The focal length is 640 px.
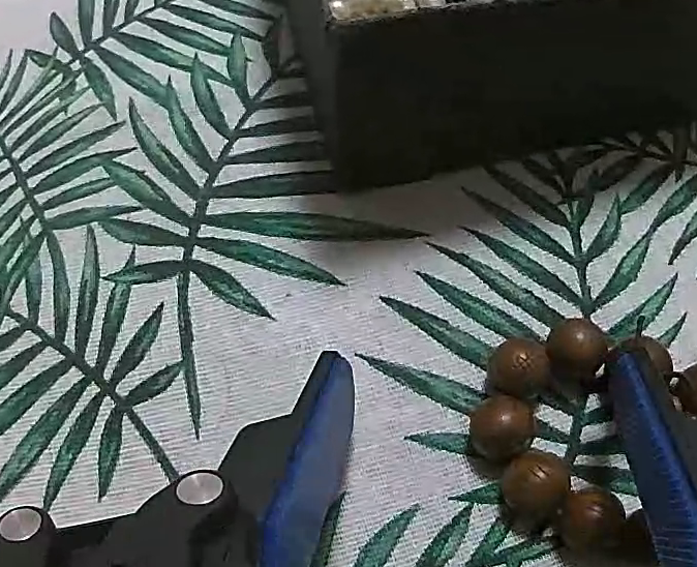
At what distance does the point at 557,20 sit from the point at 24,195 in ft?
0.500

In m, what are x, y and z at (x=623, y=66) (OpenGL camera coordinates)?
(0.068, 0.055, -0.143)

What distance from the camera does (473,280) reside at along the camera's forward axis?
0.152 m

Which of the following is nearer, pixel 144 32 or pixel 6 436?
pixel 6 436

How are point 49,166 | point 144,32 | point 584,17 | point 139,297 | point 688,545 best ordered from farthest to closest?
point 144,32 > point 49,166 > point 139,297 > point 584,17 > point 688,545

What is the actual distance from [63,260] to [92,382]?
36mm

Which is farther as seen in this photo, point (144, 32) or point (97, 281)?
point (144, 32)

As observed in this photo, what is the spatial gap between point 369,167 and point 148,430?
8.3 centimetres

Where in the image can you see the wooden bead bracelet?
(539, 473)

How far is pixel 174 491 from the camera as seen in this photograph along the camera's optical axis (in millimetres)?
84

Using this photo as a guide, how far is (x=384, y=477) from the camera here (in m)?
0.130

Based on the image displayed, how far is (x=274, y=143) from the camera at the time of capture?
0.174m

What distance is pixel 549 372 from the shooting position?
131 mm

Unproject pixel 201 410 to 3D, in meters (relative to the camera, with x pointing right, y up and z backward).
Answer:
(-0.034, -0.029, -0.139)

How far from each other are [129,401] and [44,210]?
64 mm

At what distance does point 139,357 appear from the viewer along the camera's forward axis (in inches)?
5.72

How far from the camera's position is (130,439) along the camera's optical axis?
13.6 centimetres

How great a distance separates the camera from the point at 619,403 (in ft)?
0.384
